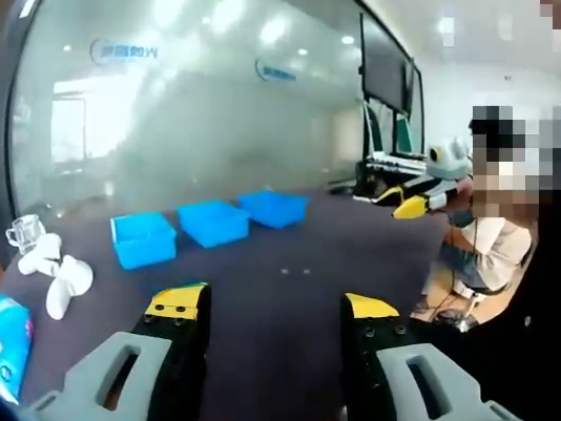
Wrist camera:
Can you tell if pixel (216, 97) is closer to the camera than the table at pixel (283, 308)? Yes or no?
no
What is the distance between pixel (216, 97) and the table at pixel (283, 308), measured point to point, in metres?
0.718 m
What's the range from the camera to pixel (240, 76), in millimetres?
734 mm
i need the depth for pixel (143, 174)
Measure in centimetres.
59.4 cm
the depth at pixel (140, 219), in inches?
17.2 in
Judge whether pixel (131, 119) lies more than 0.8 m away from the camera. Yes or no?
no
